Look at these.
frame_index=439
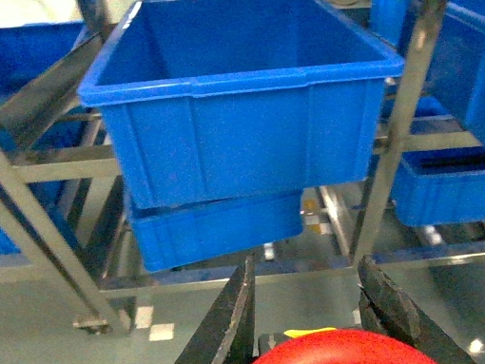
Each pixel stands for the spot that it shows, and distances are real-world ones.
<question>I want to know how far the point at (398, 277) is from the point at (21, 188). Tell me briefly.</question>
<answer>About 104.7 cm, straight-line.</answer>
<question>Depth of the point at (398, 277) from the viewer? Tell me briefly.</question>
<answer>The point at (398, 277) sits about 118.9 cm away.</answer>
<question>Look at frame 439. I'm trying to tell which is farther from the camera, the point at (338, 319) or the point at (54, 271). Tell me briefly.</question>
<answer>The point at (338, 319) is more distant.</answer>
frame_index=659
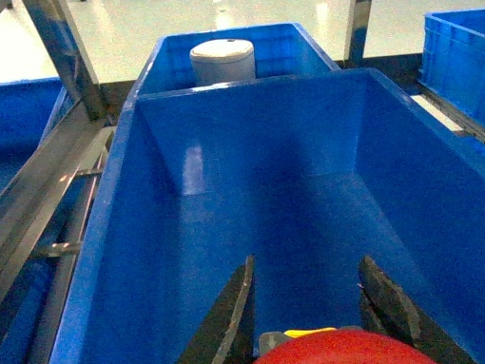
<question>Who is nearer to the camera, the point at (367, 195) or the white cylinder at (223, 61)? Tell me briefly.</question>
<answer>The point at (367, 195), by the look of it.</answer>
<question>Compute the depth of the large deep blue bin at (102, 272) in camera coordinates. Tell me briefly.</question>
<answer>Depth: 28.5 cm.</answer>
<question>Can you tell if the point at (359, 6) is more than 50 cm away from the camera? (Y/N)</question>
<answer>Y</answer>
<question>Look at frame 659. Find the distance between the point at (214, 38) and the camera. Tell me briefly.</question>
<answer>Roughly 92.5 cm from the viewpoint.</answer>
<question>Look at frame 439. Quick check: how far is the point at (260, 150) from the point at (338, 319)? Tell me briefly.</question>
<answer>About 81.1 cm.</answer>
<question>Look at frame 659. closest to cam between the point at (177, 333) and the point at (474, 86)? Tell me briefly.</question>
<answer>That's the point at (177, 333).</answer>
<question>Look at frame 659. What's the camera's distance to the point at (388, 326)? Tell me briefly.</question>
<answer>Looks like 7.1 cm.</answer>
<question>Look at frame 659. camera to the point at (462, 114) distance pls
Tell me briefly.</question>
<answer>Depth: 80.4 cm.</answer>
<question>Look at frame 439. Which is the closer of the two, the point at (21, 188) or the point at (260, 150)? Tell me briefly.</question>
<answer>That's the point at (260, 150).</answer>
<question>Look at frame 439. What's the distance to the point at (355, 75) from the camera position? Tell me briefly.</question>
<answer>Roughly 41.0 cm.</answer>
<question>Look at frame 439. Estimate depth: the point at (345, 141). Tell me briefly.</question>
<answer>The camera is 48.0 cm from the point at (345, 141).</answer>
